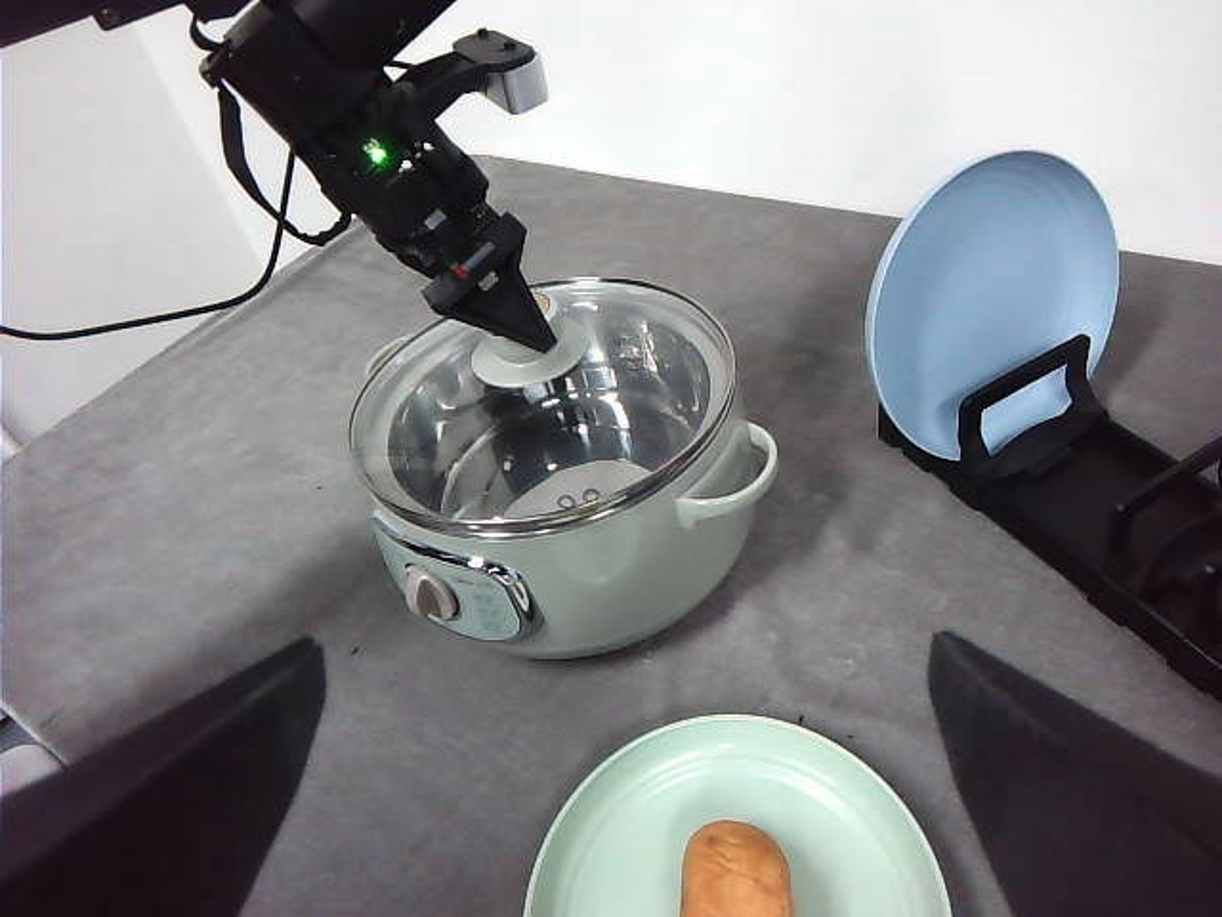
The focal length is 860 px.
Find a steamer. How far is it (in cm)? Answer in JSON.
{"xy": [573, 554], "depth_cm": 46.1}
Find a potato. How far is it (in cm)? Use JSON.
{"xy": [736, 875], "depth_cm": 39.3}
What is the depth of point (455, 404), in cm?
60.1
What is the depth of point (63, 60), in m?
1.258
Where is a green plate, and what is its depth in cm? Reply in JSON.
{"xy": [802, 784], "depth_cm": 46.0}
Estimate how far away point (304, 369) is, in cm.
84.3
